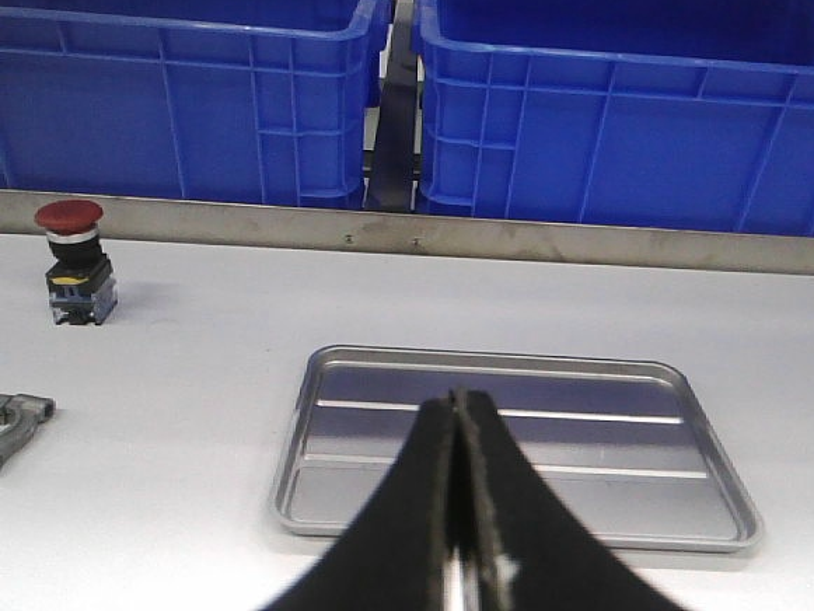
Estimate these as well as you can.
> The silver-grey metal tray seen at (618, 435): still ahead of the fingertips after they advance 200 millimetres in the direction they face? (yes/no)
Yes.
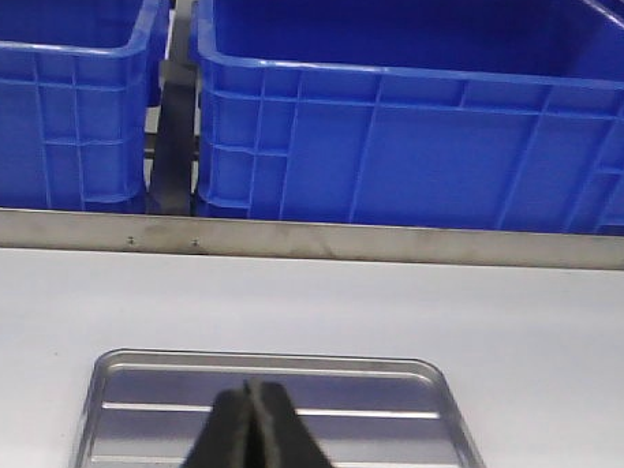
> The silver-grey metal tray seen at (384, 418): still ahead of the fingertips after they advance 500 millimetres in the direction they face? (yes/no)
No.
